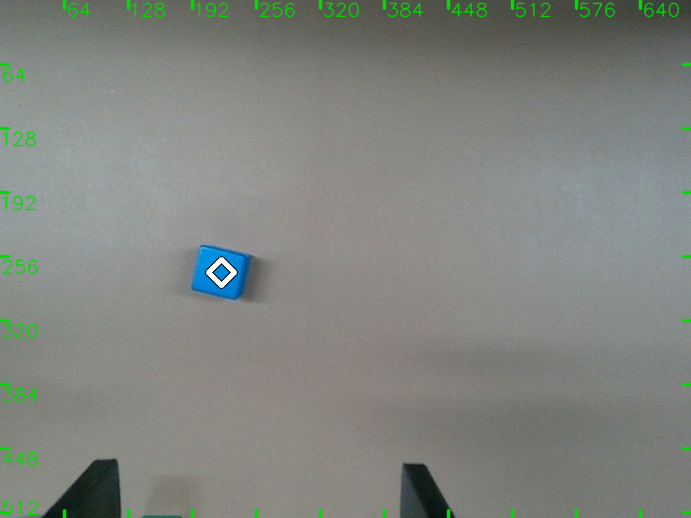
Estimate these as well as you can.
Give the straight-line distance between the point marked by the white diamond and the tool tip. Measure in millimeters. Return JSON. {"answer_mm": 363}
